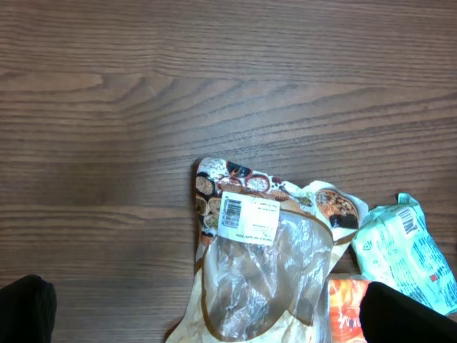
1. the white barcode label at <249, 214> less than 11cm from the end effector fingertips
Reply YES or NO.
NO
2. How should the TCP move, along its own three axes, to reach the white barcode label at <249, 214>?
3.7cm to the right, 7.1cm down, 16.0cm forward
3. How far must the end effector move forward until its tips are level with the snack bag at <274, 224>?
15.6cm
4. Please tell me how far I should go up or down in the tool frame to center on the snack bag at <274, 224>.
7.9cm down
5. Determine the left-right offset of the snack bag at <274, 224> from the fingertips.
5.7cm to the right
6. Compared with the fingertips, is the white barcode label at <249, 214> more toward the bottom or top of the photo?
top
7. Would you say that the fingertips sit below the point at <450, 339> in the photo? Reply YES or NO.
NO
